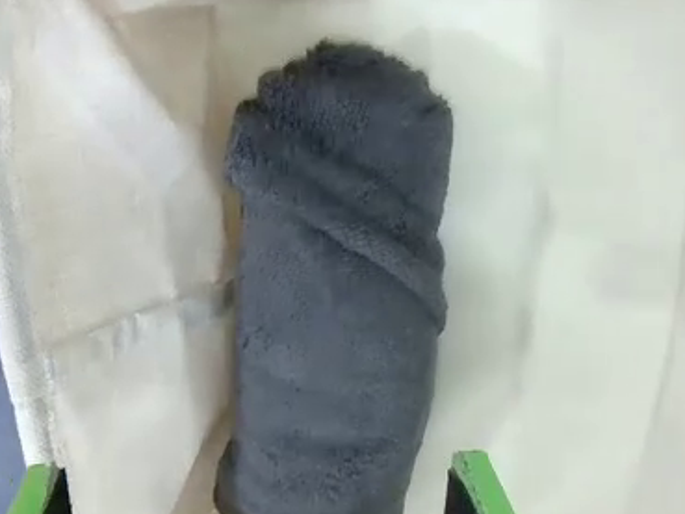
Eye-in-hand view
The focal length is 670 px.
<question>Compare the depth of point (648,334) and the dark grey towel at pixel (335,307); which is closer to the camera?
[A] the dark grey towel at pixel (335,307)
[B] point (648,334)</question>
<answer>[A]</answer>
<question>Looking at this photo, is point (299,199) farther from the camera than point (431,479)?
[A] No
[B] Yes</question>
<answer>[A]</answer>
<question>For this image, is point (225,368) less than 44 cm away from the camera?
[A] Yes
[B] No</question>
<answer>[A]</answer>
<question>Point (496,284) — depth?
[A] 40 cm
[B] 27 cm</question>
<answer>[B]</answer>
